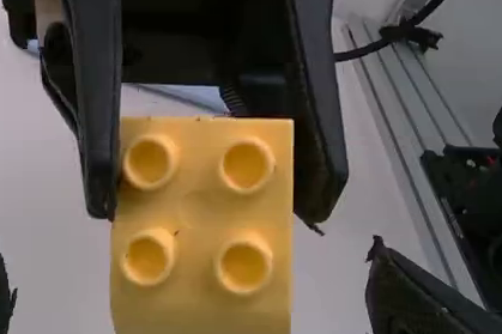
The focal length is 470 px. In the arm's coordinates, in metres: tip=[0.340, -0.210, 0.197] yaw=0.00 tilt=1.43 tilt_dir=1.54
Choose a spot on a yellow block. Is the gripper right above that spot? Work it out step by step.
Yellow block: at (201, 228)
Going straight down, the gripper lands at: (188, 275)
Error right in the picture ≈ -0.002 m
Error up in the picture ≈ -0.006 m (as if seen from straight overhead; perspective puts the point's pixel above the landing spot)
Picture right, in the arm's axes = (cos(yaw), sin(yaw)) = (cos(0.00), sin(0.00)) = (1.000, 0.000)
Picture up, in the arm's axes = (-sin(yaw), cos(yaw)) = (0.000, 1.000)
Move = error right * picture right + error up * picture up = -0.002 * (1.000, 0.000) + (-0.006) * (0.000, 1.000) = (-0.002, -0.006) m
Target = tip + move = (0.340, -0.210) + (-0.002, -0.006) = (0.338, -0.216) m
Length of the move = sqrt((-0.002)^2 + (-0.006)^2) = 0.006 m
Lined up (within 0.02 m)? 0.006 < 0.02, so yes
